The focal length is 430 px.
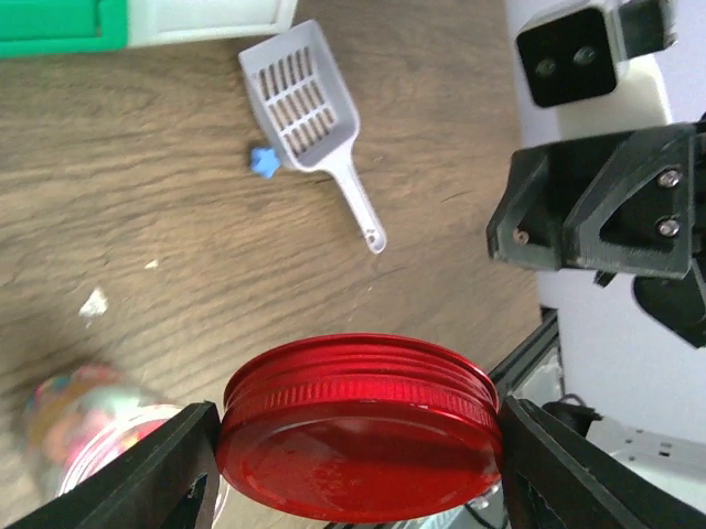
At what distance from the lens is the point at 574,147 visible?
21.5 centimetres

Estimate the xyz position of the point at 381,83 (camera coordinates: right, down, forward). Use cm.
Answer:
(2.4, -18.6, 43.3)

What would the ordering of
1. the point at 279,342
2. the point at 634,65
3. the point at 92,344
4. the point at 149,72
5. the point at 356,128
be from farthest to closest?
the point at 356,128, the point at 279,342, the point at 149,72, the point at 92,344, the point at 634,65

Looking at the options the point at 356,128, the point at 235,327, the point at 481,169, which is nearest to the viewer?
the point at 235,327

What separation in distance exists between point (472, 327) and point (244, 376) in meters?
0.513

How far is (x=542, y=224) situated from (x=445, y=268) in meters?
0.297

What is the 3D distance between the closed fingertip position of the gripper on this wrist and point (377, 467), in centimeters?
1.0

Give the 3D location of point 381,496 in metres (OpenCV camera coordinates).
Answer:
(0.005, 0.051, 0.096)

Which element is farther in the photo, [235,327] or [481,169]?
[481,169]

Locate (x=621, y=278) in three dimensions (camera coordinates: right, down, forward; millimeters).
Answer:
(414, 16, 672)

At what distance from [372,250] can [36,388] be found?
10.49 inches

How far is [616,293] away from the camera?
68.5 centimetres

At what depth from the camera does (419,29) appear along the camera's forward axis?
47.6 centimetres

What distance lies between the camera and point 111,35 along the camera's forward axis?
8.97 inches

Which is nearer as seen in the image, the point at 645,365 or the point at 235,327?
the point at 235,327

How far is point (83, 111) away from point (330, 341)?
0.254 m

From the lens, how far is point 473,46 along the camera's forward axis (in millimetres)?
556

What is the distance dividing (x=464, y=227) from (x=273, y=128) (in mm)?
306

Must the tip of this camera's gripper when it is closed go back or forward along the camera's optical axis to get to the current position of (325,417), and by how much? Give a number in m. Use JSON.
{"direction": "back", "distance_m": 0.021}

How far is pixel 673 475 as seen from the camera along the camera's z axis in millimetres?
375

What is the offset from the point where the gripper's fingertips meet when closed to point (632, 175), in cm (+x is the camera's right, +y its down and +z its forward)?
(10.9, -7.1, 7.5)

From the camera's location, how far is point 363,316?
1.374ft

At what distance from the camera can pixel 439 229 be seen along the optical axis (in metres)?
0.507

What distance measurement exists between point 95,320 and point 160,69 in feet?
0.543

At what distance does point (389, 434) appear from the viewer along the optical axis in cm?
7.9

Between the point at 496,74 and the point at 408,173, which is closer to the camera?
the point at 408,173

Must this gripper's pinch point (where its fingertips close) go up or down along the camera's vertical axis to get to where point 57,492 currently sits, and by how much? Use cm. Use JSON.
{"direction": "down", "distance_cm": 5.1}
